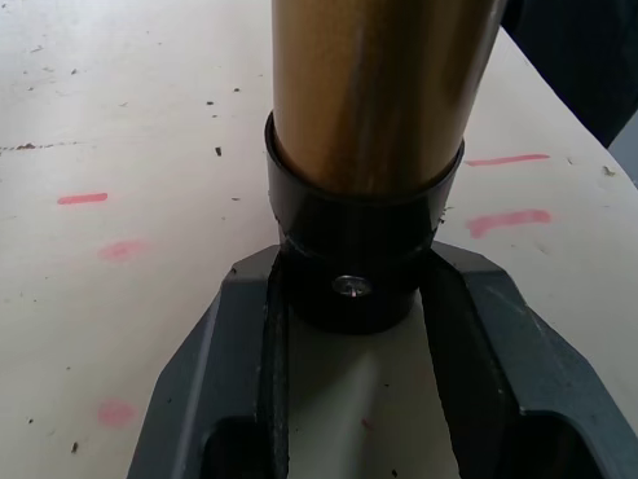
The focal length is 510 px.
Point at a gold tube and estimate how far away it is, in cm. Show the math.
Location: (386, 121)
Edge pixels: (275, 47), (491, 47)
Size in pixels = 491 - 275 = 216 px
Actual size ≈ 2.6 cm
Distance from the camera = focal length × actual size / size in pixels = 510 × 2.6 / 216 = 6.1 cm
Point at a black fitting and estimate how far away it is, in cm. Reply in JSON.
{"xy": [351, 250], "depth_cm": 7.7}
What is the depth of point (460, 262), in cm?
8.1
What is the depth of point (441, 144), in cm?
6.8
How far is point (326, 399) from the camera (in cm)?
9.2
